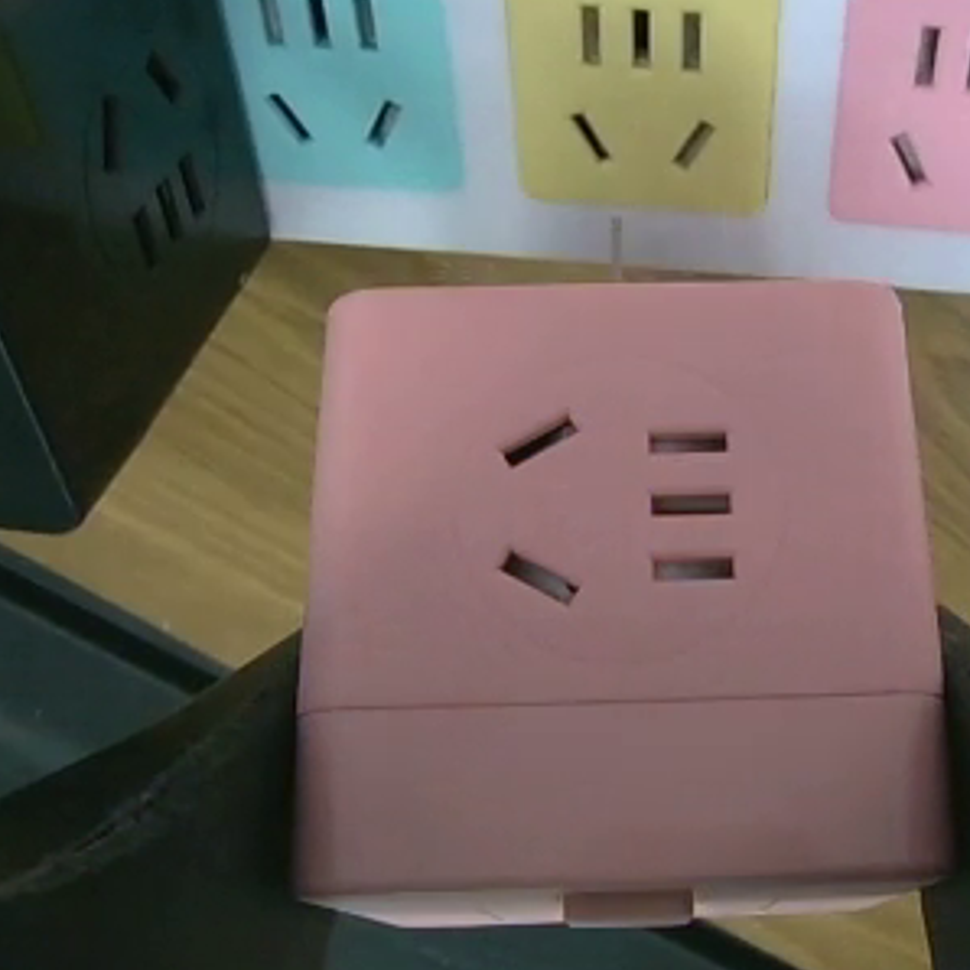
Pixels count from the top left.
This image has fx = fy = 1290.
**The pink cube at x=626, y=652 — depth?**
Around 11.6 centimetres.

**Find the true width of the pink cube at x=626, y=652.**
Approximately 5.8 centimetres.

